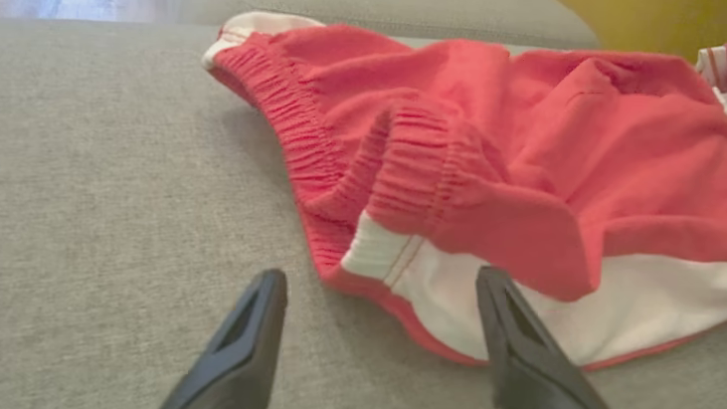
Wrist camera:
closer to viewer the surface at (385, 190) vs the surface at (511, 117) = The surface at (385, 190)
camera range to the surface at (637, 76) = 10.6 in
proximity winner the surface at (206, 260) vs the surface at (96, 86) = The surface at (206, 260)
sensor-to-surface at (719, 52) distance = 15.3 in
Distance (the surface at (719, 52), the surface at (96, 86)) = 17.6 in
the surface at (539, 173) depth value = 7.2 in
